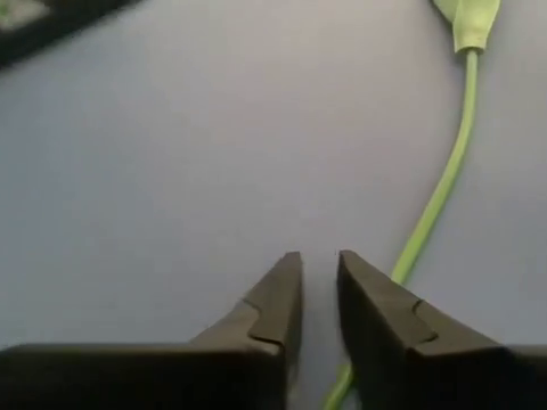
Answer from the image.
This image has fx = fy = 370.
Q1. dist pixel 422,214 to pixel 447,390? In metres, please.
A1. 0.050

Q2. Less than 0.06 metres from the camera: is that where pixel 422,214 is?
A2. no

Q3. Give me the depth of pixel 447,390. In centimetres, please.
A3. 4.6

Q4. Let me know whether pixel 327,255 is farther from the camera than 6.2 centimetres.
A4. yes

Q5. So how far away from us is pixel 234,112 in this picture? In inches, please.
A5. 4.7

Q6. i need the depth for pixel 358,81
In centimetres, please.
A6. 11.9

